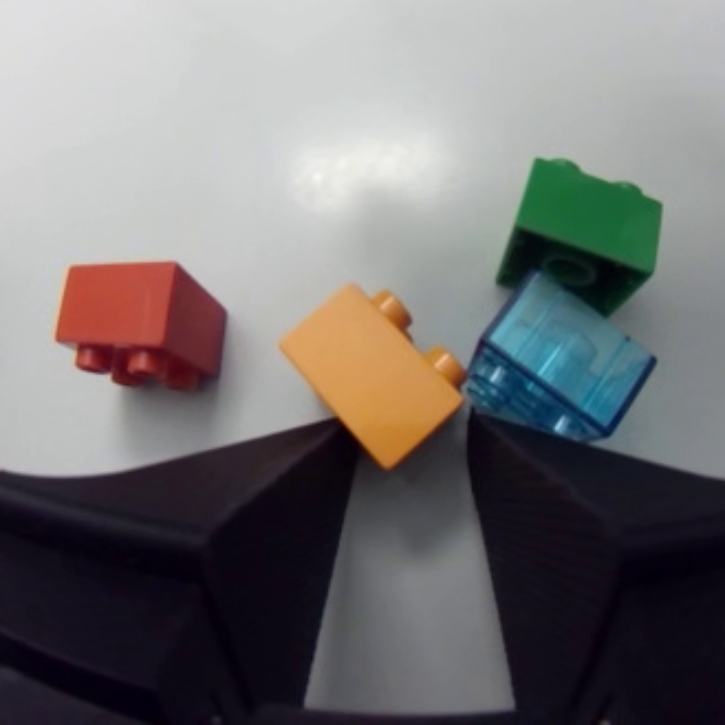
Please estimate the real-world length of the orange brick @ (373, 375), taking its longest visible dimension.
32 millimetres
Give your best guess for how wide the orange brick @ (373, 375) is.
20 millimetres
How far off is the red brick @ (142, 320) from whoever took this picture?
93 millimetres
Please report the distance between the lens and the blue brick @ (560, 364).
91 millimetres
